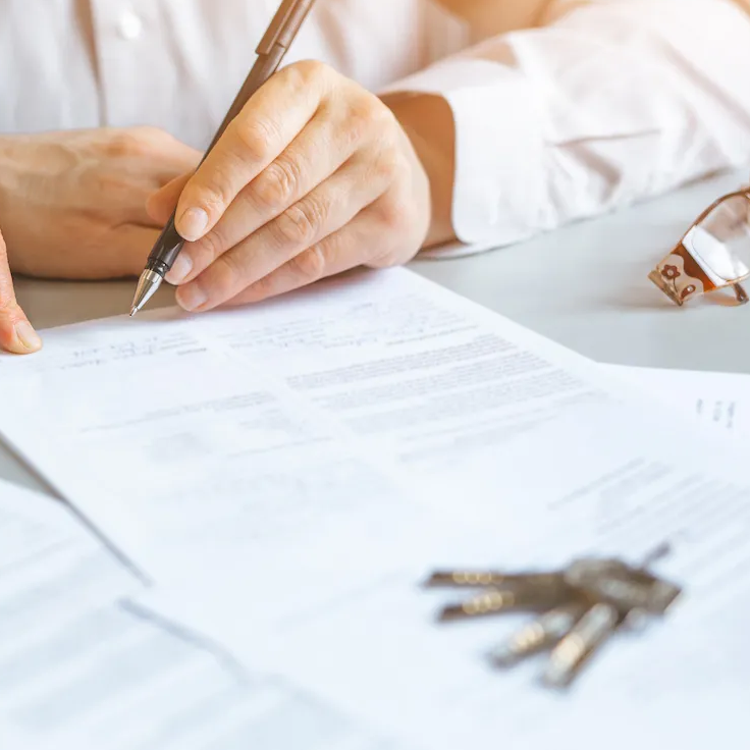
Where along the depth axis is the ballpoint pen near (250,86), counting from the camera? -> approx. 23.9 inches
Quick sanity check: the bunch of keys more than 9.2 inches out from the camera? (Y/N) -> Y
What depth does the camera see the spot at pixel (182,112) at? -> approx. 30.6 inches
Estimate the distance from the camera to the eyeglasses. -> approx. 25.4 inches
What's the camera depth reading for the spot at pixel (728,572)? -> approx. 16.8 inches
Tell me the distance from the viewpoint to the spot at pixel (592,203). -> approx. 29.2 inches
